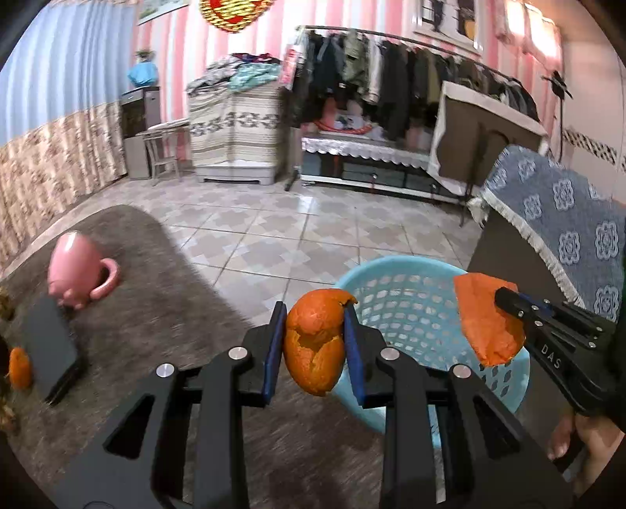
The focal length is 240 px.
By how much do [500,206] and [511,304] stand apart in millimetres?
609

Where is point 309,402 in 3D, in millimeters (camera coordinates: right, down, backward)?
(-3, 111, -150)

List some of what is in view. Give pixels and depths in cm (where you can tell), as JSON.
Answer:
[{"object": "rug", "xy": [164, 298], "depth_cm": 21.4}, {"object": "pink mug", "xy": [72, 270]}, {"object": "light blue basket", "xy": [395, 274], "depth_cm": 31.3}, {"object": "dark flat case", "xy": [49, 349]}]

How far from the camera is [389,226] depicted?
1.463m

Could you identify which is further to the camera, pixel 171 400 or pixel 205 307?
pixel 205 307

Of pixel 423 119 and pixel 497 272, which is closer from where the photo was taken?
pixel 497 272

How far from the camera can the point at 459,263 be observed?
46.40 inches

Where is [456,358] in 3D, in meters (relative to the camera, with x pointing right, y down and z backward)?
(0.226, 0.172, -0.304)

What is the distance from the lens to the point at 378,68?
4.178 ft

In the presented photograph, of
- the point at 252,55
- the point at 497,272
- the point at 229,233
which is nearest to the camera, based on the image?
the point at 497,272

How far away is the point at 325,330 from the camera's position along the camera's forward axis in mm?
92

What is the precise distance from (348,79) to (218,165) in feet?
4.008

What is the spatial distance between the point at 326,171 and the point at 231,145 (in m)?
0.804

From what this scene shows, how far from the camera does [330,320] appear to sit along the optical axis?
9.6cm

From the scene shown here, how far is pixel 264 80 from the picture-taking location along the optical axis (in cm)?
140.2

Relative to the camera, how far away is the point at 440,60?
118.6cm

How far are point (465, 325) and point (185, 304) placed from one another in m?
0.268

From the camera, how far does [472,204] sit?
67.5 cm
